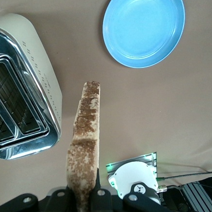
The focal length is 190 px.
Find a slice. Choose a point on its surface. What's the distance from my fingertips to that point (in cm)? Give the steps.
Where the fingertips would meet: pixel (86, 178), depth ≈ 16.4 cm
Slice: pixel (85, 144), depth ≈ 13.1 cm
Ahead = object depth - fingertip depth = 13.1 - 16.4 = -3.3 cm
Right of the fingertips ≈ 0.1 cm
Down from the fingertips ≈ -3.7 cm
Straight-line distance = √(ahead² + right² + down²) = √((-3.3)² + 0.1² + (-3.7)²) = 5.0 cm
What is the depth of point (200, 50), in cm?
51.9
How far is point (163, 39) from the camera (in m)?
0.48
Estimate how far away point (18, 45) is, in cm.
27.8
